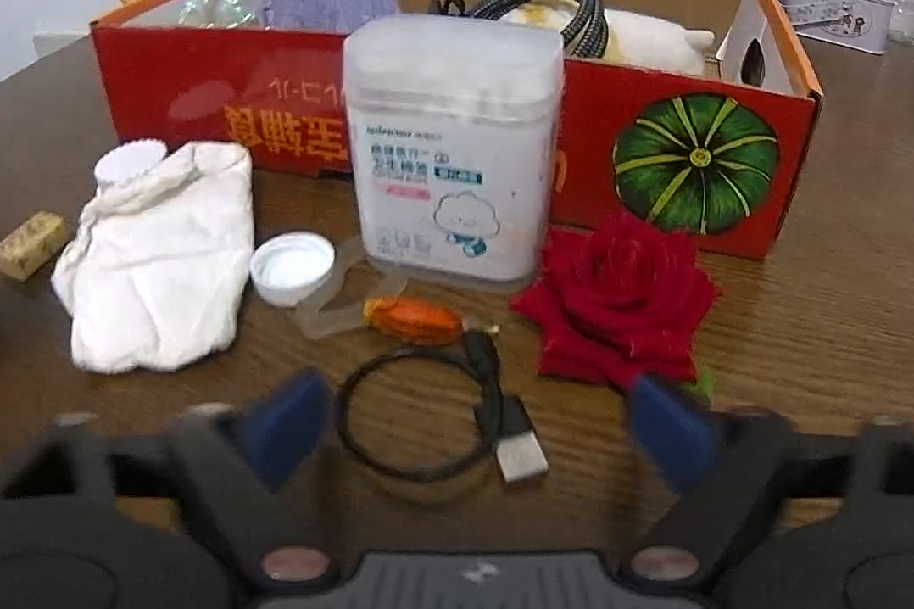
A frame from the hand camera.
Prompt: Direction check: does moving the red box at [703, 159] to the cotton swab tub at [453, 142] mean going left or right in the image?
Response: Left

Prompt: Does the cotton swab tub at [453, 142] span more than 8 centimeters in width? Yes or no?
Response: No

